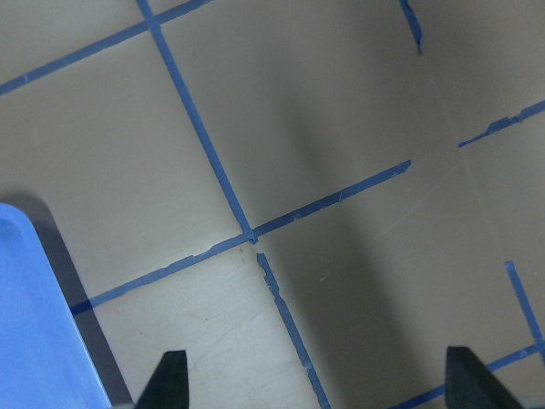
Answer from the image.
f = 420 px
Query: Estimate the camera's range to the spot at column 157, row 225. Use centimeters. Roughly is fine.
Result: It's roughly 44 cm from the lens.
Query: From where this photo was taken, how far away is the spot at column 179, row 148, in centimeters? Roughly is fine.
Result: Its depth is about 44 cm.
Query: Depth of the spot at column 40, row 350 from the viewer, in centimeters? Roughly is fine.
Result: It's about 45 cm away.
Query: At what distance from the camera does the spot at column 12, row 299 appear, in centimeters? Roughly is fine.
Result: 44 cm or so.
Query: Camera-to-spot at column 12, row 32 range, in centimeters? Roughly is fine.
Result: Close to 43 cm.
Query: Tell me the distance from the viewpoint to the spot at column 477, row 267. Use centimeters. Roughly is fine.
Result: 45 cm, roughly.
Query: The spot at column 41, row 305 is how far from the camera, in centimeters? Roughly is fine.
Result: It's roughly 45 cm from the lens.
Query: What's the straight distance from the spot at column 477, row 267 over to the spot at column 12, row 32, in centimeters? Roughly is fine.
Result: Looks like 54 cm.
